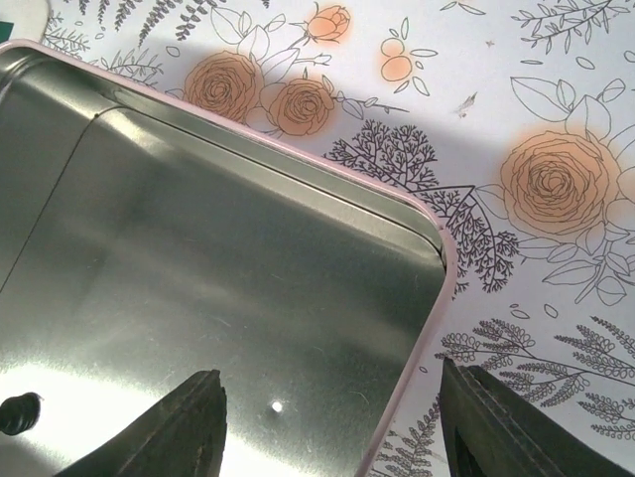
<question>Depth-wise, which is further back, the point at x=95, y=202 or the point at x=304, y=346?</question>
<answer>the point at x=95, y=202</answer>
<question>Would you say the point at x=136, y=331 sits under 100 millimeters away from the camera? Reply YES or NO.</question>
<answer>NO</answer>
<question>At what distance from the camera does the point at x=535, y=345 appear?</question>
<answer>144 millimeters</answer>
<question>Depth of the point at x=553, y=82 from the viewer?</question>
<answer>159 millimeters</answer>
